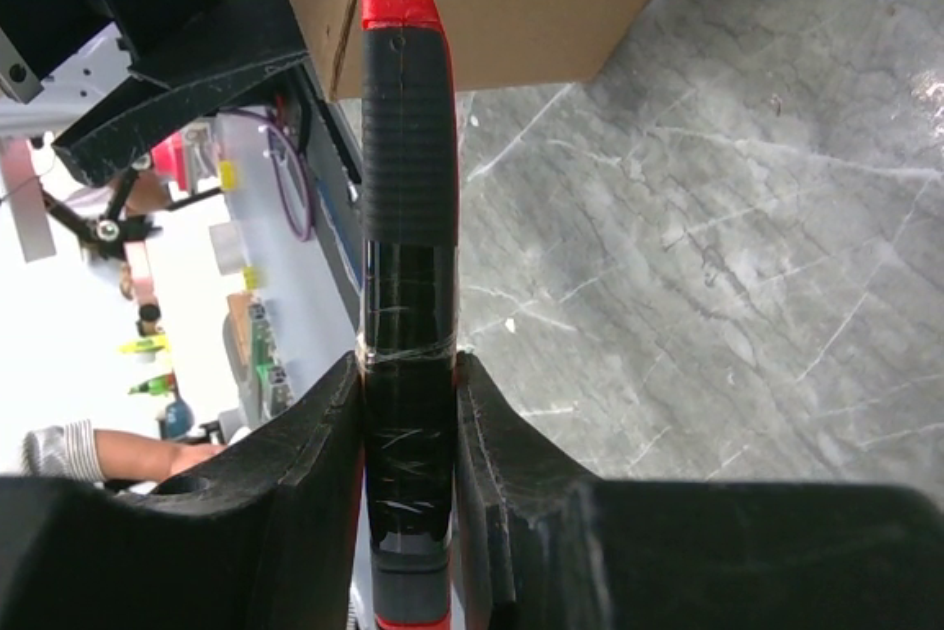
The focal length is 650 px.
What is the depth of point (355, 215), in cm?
52.4
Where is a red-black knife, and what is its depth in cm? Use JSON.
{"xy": [408, 228], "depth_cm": 11.3}
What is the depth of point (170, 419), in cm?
250.0
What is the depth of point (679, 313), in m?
0.227
